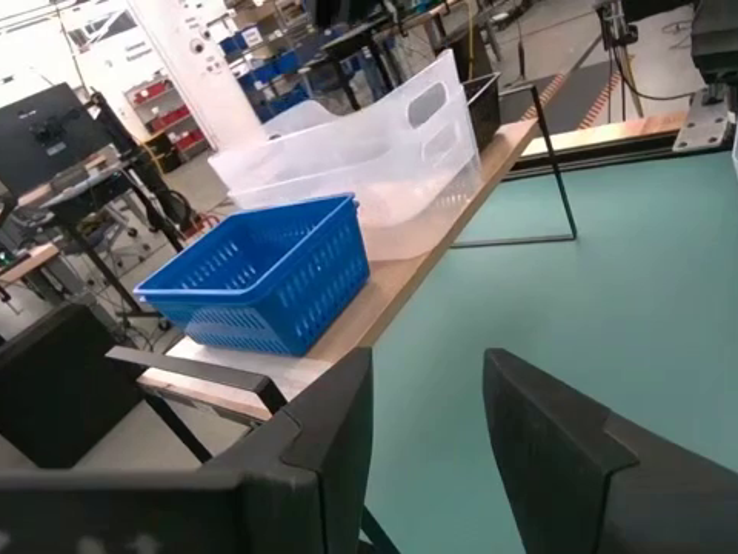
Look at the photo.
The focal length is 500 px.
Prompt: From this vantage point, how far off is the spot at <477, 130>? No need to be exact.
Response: Roughly 48 cm from the viewpoint.

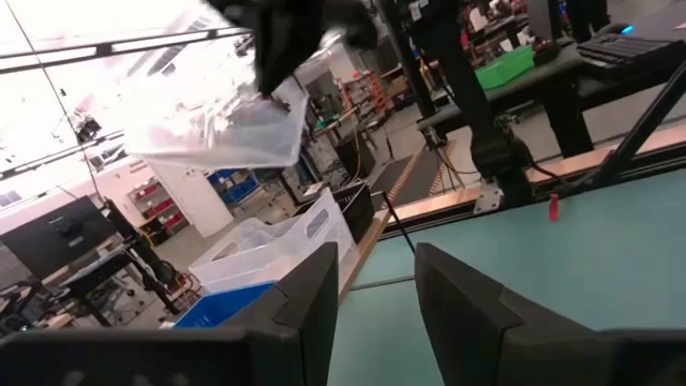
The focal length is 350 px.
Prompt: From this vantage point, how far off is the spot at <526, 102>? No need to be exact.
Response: Roughly 95 cm from the viewpoint.

